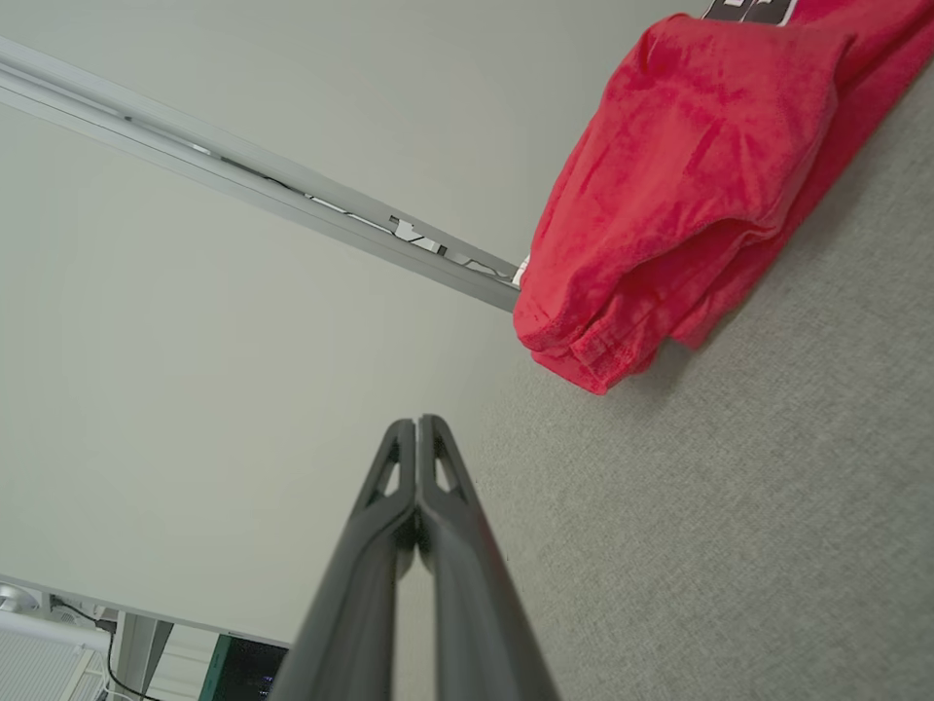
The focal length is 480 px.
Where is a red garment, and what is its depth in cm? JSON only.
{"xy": [744, 105], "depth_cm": 17.3}
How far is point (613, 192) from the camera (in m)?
0.219
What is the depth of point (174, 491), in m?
0.898
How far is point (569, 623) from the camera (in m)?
0.226
